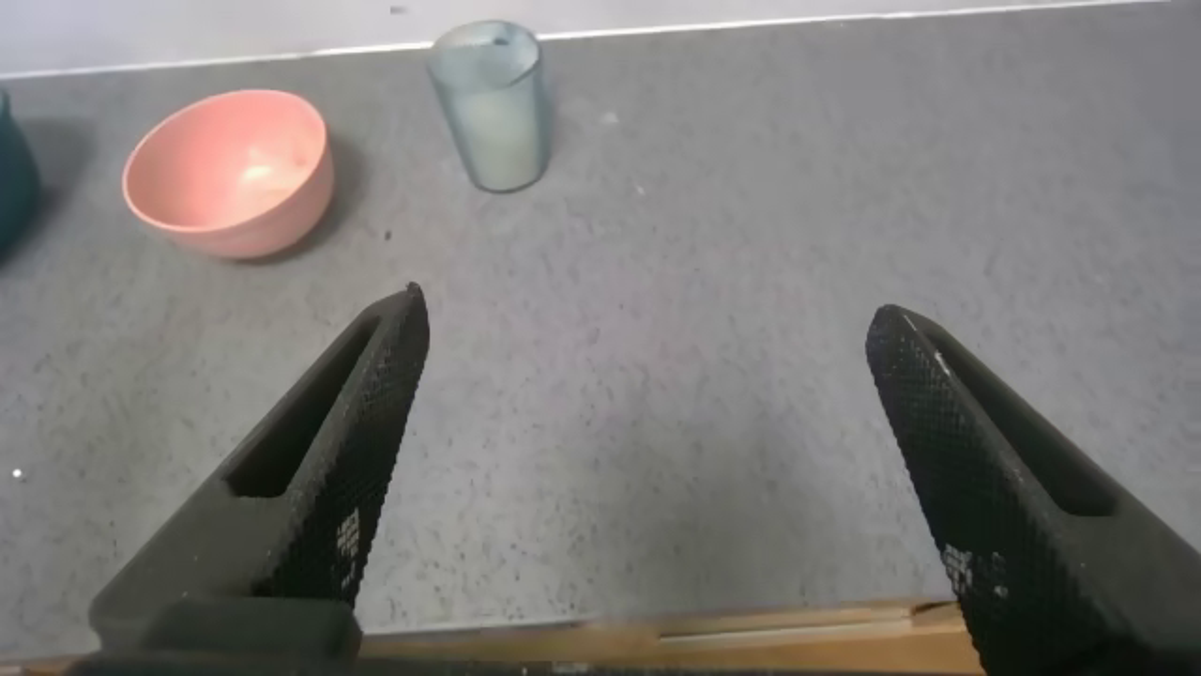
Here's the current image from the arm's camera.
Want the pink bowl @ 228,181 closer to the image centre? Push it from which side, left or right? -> Left
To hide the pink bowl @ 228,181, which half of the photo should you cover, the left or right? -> Left
